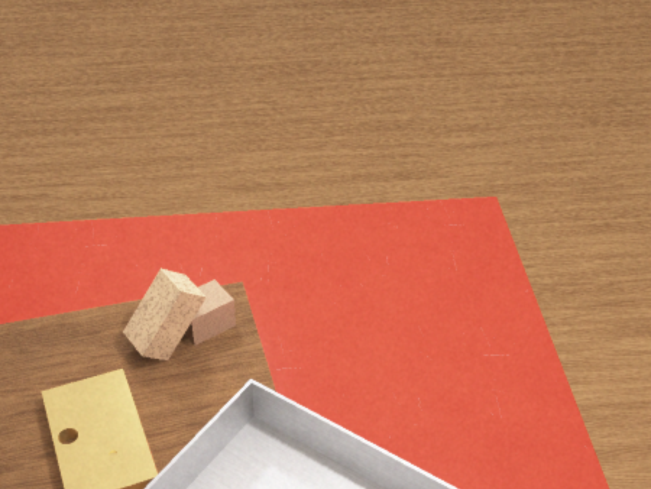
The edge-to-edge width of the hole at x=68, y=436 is 2.5 centimetres.
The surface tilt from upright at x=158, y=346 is 1 deg.
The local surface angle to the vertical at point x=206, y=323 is 1 deg.
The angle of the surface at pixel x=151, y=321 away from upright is 41 deg.
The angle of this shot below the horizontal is 40 deg.
